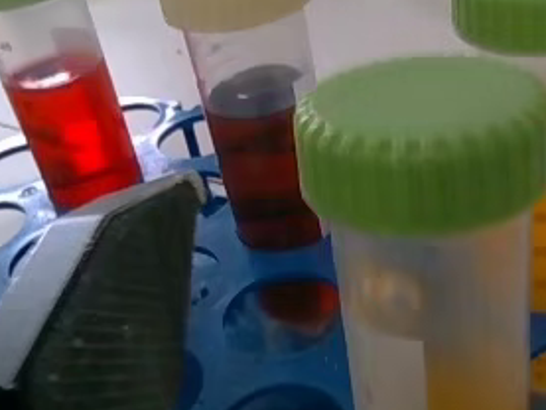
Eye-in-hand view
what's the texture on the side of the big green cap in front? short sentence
Its side has vertical ridges for grip.
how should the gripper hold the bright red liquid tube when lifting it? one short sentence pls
Grip it gently and keep it upright so the liquid doesn't spill.
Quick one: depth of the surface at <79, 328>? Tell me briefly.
About 73 millimetres.
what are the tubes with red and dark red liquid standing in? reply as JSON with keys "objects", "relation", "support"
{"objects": ["bright red liquid tube", "dark red liquid tube"], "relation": "in", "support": "blue rack"}
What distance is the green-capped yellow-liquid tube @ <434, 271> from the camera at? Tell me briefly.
Estimated at 99 millimetres.
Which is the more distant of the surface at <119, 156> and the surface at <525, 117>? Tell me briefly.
I'd go with the surface at <119, 156>.
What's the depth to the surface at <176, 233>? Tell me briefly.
Its depth is about 96 millimetres.
